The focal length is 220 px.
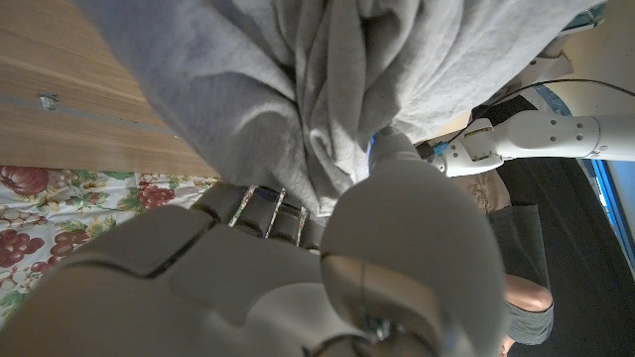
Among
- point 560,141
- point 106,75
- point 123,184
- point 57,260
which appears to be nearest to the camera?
point 106,75

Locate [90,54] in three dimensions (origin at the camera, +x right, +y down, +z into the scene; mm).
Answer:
(-220, -119, 218)

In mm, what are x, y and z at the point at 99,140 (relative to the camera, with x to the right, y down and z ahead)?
(-366, -69, 377)

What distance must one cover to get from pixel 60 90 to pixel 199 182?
0.46 m

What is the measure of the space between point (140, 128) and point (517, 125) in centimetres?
61.8

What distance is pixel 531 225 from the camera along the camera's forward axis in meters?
1.08

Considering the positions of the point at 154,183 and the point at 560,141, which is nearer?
the point at 560,141

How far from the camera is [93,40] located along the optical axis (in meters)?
0.21

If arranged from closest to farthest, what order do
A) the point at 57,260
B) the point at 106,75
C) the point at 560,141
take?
the point at 106,75, the point at 560,141, the point at 57,260

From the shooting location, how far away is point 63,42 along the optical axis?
0.20 m

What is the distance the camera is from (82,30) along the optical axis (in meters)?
0.20

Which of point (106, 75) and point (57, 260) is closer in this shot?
point (106, 75)

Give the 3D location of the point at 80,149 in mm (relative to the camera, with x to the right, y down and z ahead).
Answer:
(-416, -58, 395)

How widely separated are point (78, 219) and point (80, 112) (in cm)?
30.1

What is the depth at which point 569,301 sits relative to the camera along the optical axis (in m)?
1.33

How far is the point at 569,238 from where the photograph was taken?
1.27 metres

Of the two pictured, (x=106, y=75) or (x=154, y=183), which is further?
(x=154, y=183)

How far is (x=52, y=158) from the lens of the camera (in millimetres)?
406

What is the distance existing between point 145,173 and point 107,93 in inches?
14.42

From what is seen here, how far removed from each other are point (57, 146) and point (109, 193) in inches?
7.01

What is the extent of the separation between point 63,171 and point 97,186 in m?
0.06

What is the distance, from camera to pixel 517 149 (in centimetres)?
35.3

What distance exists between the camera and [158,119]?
0.35 meters
